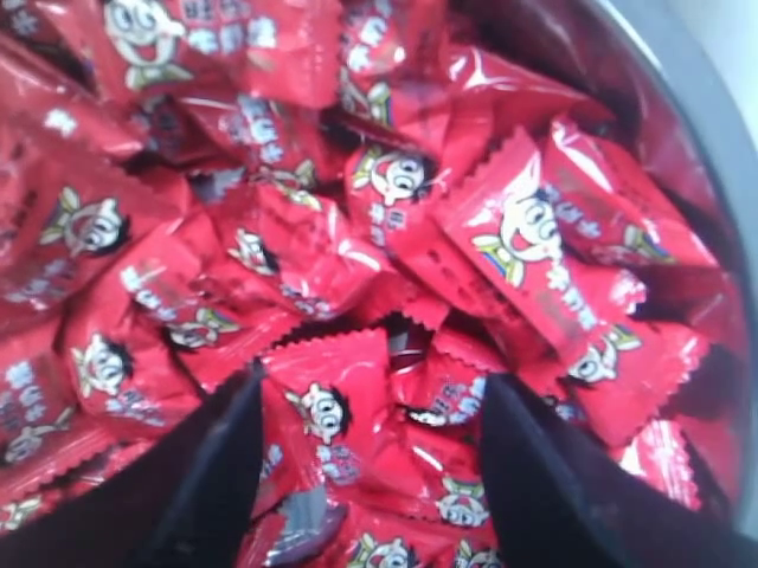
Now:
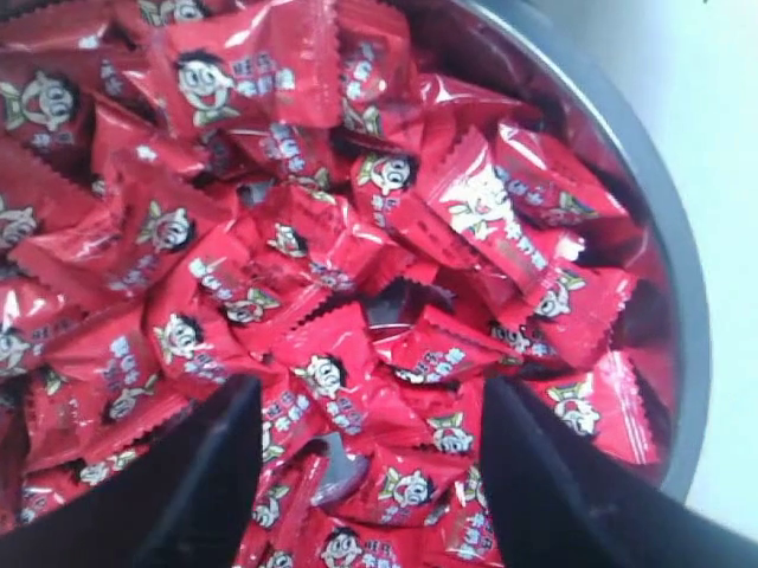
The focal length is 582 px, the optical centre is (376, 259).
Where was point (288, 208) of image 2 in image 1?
[255, 212]
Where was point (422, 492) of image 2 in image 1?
[401, 565]
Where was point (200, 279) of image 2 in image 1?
[133, 294]
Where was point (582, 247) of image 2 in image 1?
[642, 298]
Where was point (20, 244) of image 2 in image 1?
out of view
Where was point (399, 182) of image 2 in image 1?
[409, 190]
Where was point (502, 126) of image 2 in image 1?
[556, 126]
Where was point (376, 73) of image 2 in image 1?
[391, 37]
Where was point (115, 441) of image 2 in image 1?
[15, 486]
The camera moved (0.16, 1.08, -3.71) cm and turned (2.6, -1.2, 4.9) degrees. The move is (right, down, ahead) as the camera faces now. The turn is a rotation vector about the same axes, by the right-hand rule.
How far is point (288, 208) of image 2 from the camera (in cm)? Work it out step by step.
Match in image 1: (255, 212)
Lens distortion: small
Corrected for the turn = (255, 212) rotated by (-2.6, 1.2, -4.9) degrees = (265, 249)
Shift in y = 249 − 208 = 41 px
Pixels from centre = 249 − 259 = -10 px
Depth = (focal length × move down − pixels from centre × move ahead) / shift = (582 × 1.08 − (-10) × (-3.71)) / 41 = (628.56 − 37.1) / 41 = 591.46 / 41 = 14.4 cm
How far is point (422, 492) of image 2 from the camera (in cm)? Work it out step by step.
Match in image 1: (401, 565)
Lens distortion: small
Corrected for the turn = (401, 565) rotated by (-2.6, 1.2, -4.9) degrees = (442, 596)
Shift in y = 596 − 492 = 104 px
Pixels from centre = 596 − 259 = 337 px
Depth = (focal length × move down − pixels from centre × move ahead) / shift = (582 × 1.08 − 337 × (-3.71)) / 104 = (628.56 − (-1250.27)) / 104 = 1878.83 / 104 = 18.1 cm
